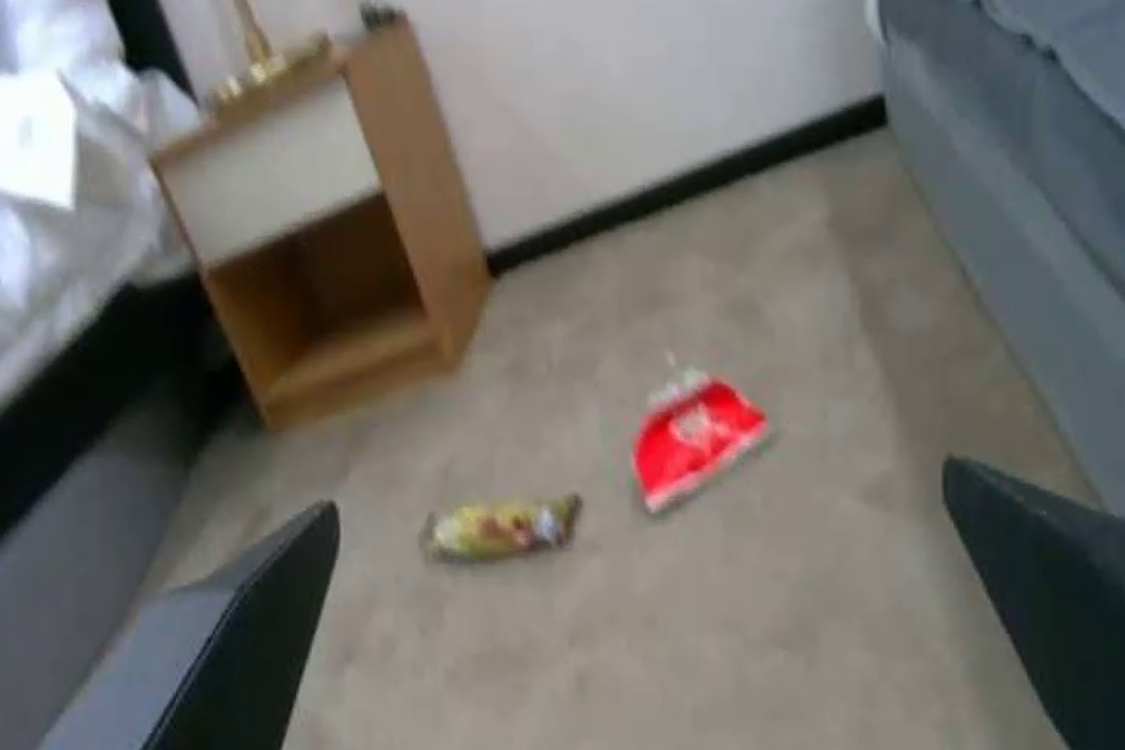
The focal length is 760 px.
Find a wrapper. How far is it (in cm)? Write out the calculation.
Position in the image: (503, 527)
Edge pixels: (500, 503), (506, 559)
Size in the image = √((506 − 500)² + (559 − 503)²) = 56 px
Actual size ≈ 6.5 cm
Depth = focal length × actual size / size in the image = 760 × 6.5 / 56 = 88.2 cm
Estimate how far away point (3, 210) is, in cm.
102.1
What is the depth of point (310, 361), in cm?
147.9
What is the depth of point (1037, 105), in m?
0.518
